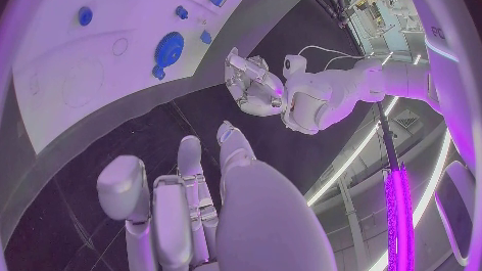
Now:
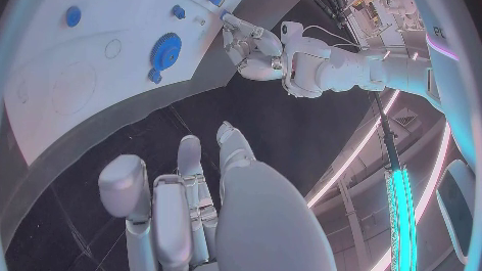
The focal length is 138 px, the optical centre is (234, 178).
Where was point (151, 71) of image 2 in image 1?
[155, 67]
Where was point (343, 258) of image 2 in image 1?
[342, 257]
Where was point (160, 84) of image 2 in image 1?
[164, 80]
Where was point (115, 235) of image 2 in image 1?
[117, 227]
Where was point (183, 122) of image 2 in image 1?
[185, 118]
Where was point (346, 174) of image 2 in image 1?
[347, 173]
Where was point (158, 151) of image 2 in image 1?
[160, 146]
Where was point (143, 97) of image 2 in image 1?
[147, 92]
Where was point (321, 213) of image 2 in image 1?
[320, 212]
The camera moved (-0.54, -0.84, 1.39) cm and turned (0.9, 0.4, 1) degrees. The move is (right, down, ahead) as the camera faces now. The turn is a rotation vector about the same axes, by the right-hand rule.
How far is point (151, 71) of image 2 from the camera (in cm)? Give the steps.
In image 1: (155, 67)
Lens distortion: too large to triangulate
Depth by eye: about 19.7 cm
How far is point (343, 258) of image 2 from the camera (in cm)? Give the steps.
In image 1: (342, 257)
Lens distortion: too large to triangulate
Depth by eye: about 209.1 cm
